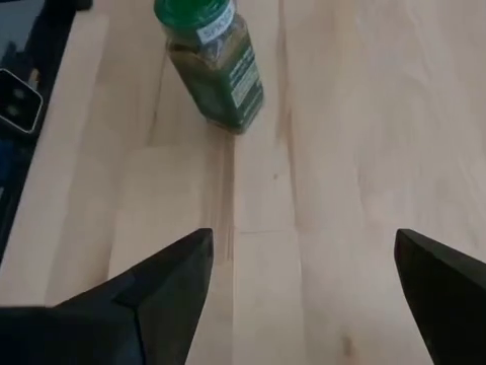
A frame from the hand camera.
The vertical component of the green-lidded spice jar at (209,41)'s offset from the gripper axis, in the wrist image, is 66 mm up.
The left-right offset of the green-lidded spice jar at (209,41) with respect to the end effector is 48 mm to the left.
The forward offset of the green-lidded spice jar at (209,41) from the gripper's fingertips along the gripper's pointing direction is 109 mm.
